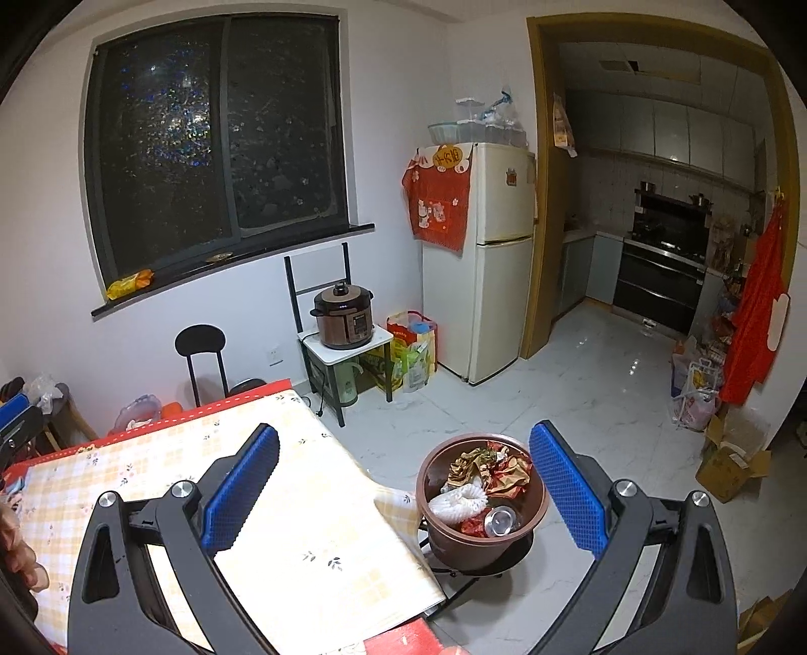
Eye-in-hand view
distance from camera to the rice cooker - 135.3 centimetres
width of the rice cooker in scene - 27.6 centimetres
nearer item, the fridge vs the black chair - the black chair
3D dist the brown round bin near (x=510, y=542) to the rice cooker near (x=343, y=318) - 112.3 centimetres
